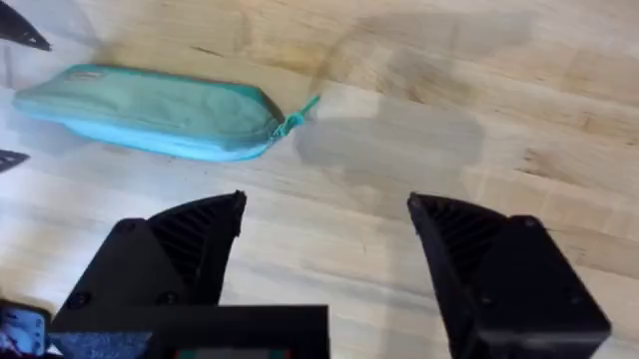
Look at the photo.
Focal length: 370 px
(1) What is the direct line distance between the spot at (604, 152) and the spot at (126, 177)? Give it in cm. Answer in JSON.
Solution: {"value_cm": 53.5}
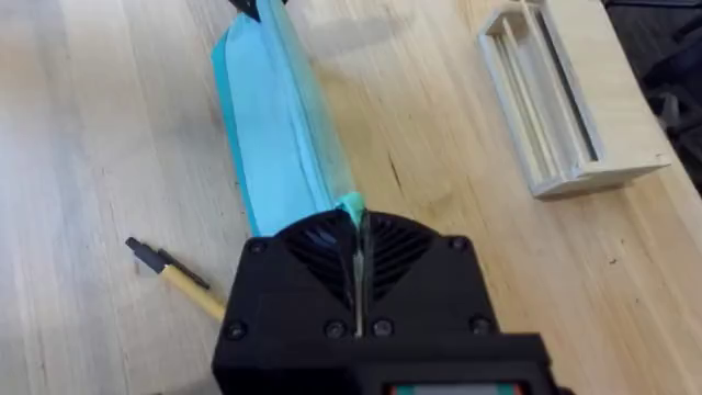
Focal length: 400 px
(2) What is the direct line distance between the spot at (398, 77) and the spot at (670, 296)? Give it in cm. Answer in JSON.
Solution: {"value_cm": 32.7}
